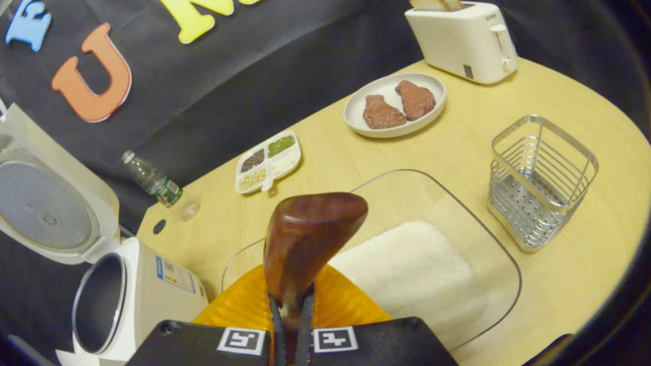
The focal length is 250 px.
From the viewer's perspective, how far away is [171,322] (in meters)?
0.062

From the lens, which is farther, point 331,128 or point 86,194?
point 331,128

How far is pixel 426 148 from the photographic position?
1.174 ft

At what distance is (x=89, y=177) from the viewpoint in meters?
0.206

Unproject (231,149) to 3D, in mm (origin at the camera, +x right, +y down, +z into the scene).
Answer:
(-293, -117, 725)

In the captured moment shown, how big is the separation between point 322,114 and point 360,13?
369mm

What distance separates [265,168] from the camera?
51.4 centimetres

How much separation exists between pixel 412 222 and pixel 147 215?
800mm

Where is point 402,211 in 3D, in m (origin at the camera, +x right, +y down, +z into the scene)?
(0.098, 0.042, 0.303)

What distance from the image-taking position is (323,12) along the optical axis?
1.715 feet

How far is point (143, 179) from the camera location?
1.414ft

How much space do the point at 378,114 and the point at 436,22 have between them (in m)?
0.249

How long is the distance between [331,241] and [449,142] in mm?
334

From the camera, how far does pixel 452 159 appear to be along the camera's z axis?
1.043ft

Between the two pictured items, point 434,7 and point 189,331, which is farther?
point 434,7

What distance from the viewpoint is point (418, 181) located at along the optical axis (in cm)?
32.4

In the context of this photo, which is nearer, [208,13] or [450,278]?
[450,278]
